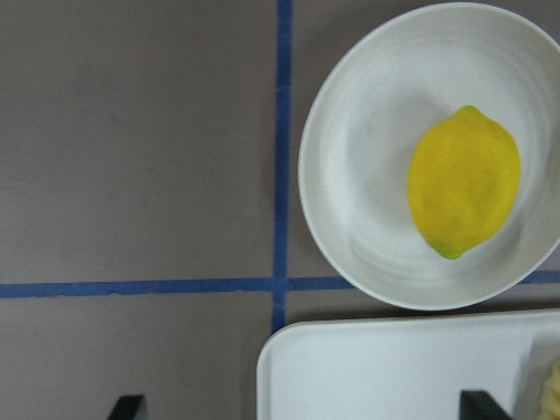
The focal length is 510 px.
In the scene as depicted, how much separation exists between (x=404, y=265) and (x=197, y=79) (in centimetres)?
19.2

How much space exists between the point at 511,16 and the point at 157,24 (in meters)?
0.219

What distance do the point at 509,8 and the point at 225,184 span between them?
0.221m

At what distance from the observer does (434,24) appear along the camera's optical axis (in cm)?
32.8

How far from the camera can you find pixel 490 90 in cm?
35.3

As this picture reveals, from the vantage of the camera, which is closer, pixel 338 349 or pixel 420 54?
pixel 420 54

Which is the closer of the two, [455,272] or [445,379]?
[455,272]

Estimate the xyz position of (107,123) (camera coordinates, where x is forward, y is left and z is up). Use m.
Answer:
(0.328, 0.111, 0.056)

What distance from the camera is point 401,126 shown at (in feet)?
1.148

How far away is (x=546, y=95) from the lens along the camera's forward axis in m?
0.352

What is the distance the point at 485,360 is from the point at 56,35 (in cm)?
37.9

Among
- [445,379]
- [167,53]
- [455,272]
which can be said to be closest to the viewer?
[167,53]

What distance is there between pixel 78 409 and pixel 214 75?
25.6 centimetres

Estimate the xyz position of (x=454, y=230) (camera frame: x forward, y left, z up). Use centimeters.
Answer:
(31.3, -10.5, -1.2)

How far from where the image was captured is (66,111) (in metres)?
0.323

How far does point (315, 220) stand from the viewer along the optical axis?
33.4cm

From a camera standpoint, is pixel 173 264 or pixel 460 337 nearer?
pixel 173 264

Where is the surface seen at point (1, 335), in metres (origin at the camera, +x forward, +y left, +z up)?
(0.347, 0.192, -0.087)

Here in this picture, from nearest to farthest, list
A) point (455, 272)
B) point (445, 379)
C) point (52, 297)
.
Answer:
point (52, 297)
point (455, 272)
point (445, 379)

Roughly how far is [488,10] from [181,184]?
221mm

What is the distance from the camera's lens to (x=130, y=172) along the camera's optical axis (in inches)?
13.24

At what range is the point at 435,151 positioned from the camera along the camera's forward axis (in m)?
0.316

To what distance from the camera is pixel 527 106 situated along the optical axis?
35.7 cm
